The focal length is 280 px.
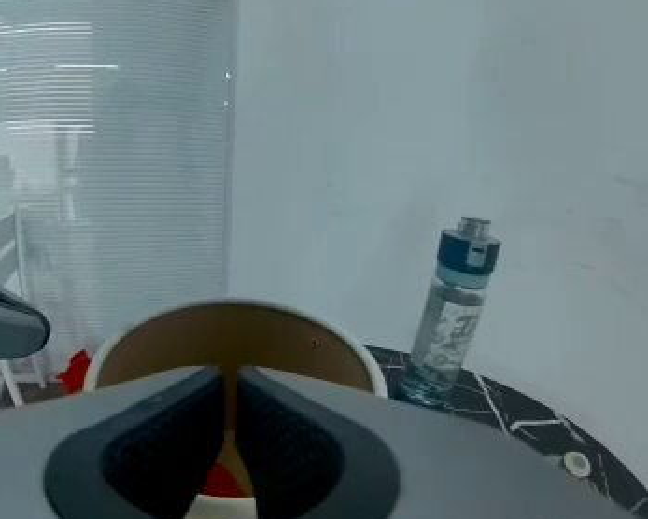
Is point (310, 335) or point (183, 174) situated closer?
point (310, 335)

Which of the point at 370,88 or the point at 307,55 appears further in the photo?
the point at 307,55

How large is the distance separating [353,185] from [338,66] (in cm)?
38.0

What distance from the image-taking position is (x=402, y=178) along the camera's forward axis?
0.72m

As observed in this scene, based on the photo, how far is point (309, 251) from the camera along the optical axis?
1.01 metres

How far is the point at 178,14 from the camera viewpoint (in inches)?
30.72

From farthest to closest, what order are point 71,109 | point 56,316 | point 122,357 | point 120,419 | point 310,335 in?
point 56,316 > point 71,109 > point 310,335 > point 122,357 > point 120,419

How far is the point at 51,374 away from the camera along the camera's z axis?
0.94m

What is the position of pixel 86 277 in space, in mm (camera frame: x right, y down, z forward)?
(-992, 104, 925)

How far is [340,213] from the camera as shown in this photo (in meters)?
0.89

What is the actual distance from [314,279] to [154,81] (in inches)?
39.23

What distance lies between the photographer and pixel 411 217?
2.371 feet

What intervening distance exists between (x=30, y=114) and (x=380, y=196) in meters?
1.30

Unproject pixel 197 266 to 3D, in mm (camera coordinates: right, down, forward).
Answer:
(-572, 39, 1197)

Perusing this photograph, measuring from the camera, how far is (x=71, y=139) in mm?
727

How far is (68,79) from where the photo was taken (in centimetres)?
63.9

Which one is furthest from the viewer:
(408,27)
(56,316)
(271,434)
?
(56,316)

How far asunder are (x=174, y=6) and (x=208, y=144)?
61.9 centimetres

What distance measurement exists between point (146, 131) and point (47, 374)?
1307 mm

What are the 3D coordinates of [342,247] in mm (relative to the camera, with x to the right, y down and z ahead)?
(59, -37, 902)

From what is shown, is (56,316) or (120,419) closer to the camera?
(120,419)

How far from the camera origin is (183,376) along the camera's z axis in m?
0.09

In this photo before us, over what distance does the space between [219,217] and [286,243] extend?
1.169 ft
